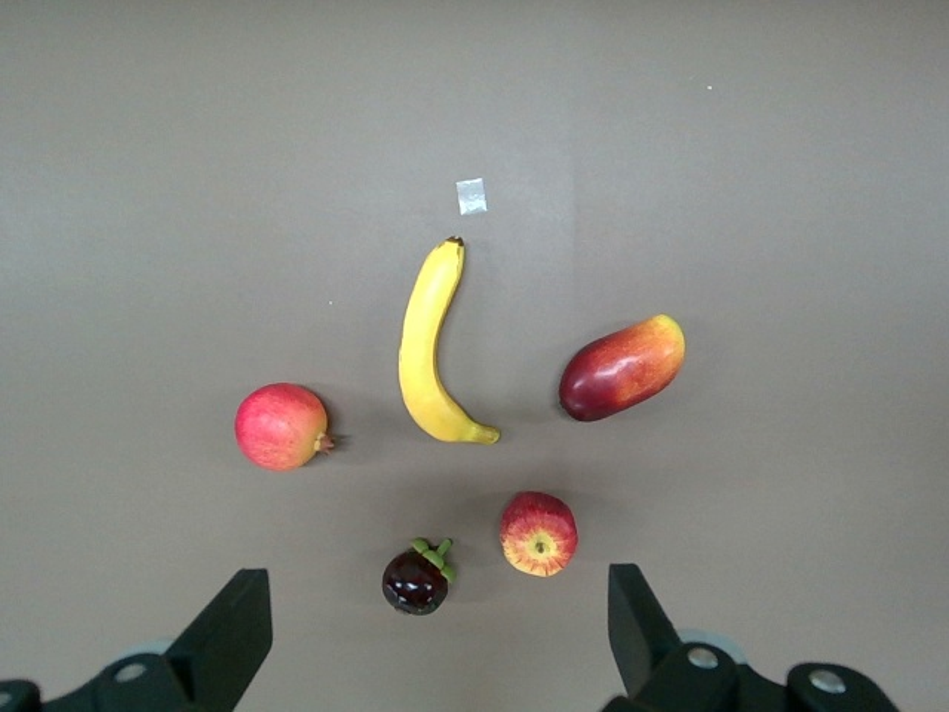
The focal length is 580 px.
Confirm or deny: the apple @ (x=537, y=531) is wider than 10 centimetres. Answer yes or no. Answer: no
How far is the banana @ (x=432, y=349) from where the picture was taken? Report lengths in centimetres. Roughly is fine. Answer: 51
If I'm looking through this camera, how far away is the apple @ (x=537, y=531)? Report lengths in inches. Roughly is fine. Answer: 19
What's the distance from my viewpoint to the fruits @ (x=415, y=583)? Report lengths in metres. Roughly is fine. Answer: 0.52
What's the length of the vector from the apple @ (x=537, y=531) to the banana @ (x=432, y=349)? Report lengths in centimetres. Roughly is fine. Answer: 18
